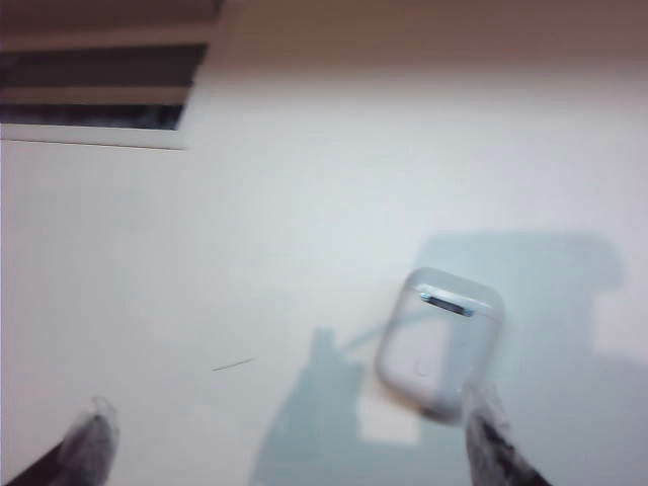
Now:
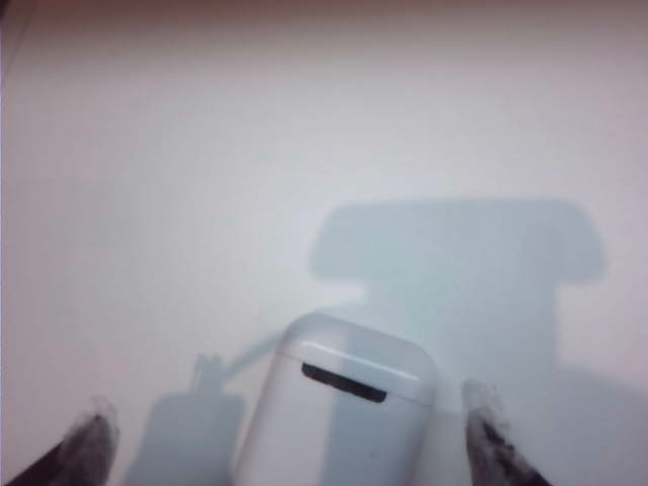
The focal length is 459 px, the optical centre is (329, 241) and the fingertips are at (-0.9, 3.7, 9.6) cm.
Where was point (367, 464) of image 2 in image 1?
[460, 350]
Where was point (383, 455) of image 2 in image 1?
[470, 345]
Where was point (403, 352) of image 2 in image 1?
[484, 293]
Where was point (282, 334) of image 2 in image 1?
[406, 279]
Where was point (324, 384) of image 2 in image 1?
[434, 305]
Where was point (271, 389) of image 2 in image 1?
[401, 307]
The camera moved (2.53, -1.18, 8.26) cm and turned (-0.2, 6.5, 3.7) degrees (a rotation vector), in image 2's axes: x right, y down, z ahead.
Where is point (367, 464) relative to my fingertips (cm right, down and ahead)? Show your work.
Same point in image 1: (460, 350)
Lens distortion: small
With the camera's turn undone = (460, 350) rotated by (0.2, -6.5, -3.7) degrees = (412, 339)
Parallax in y = 339 - 464 = -125 px
Pixels from centre = 339 - 241 = 98 px
Depth = (focal length * move down - pixels from centre * move ahead) / parallax = (459 * (-1.18) - 98 * 8.26) / (-125) = (-541.62 - 809.48) / (-125) = -1351.1 / (-125) = 10.8 cm
Right of the camera = (x - centre x) * depth / focal length = (367 - 329) * 10.8 / 459 = 0.9 cm
Down from the camera = (y - centre y) * depth / focal length = (464 - 241) * 10.8 / 459 = 5.2 cm
From the fingertips = (right, down, depth) - fingertips = (0.9, 5.2, 10.8) - (-0.9, 3.7, 9.6) = (1.8, 1.5, 1.2) cm
Between the fingers? no
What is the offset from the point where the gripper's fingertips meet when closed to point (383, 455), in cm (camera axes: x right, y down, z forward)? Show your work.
Same point in image 1: (470, 345)
Lens distortion: small
With the camera's turn undone = (470, 345) rotated by (0.2, -6.5, -3.7) degrees = (421, 333)
Parallax in y = 333 - 455 = -122 px
Pixels from centre = 333 - 241 = 92 px
Depth = (focal length * move down - pixels from centre * move ahead) / parallax = (459 * (-1.18) - 92 * 8.26) / (-122) = (-541.62 - 759.92) / (-122) = -1301.54 / (-122) = 10.7 cm
Right of the camera = (x - centre x) * depth / focal length = (383 - 329) * 10.7 / 459 = 1.3 cm
Down from the camera = (y - centre y) * depth / focal length = (455 - 241) * 10.7 / 459 = 5.0 cm
From the fingertips = (right, down, depth) - fingertips = (1.3, 5.0, 10.7) - (-0.9, 3.7, 9.6) = (2.2, 1.3, 1.1) cm
Between the fingers? maybe
